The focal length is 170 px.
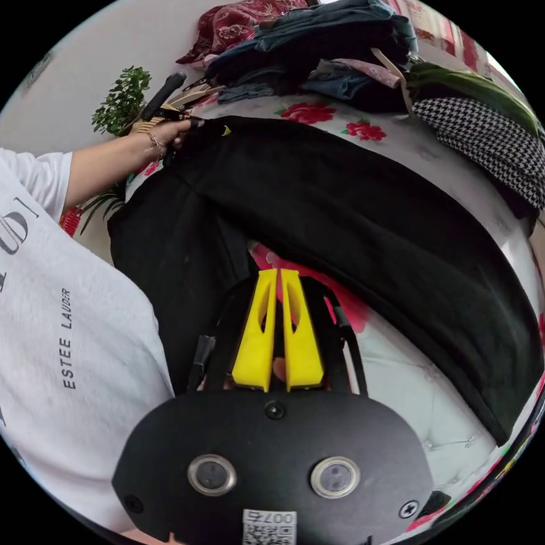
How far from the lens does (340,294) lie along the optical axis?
0.211 m

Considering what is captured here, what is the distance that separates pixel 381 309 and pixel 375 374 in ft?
0.271

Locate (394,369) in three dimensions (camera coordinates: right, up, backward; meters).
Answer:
(0.153, -0.120, -0.165)

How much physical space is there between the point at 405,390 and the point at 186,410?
0.817ft

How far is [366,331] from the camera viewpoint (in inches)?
7.51

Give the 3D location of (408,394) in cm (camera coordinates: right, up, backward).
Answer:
(17.5, -15.4, -14.8)

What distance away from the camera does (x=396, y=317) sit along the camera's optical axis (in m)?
0.176

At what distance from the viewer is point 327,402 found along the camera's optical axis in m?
0.044

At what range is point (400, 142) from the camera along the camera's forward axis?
249mm

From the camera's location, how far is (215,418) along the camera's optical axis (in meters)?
0.040

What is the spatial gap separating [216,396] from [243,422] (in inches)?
0.48

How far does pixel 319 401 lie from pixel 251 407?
0.021 meters

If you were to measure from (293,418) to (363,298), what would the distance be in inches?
7.39

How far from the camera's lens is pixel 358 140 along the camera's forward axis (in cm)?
28.2

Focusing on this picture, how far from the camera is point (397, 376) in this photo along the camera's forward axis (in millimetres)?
161

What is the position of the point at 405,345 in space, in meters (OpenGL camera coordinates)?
(0.168, -0.090, -0.169)

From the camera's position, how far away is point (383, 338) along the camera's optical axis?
7.16 inches
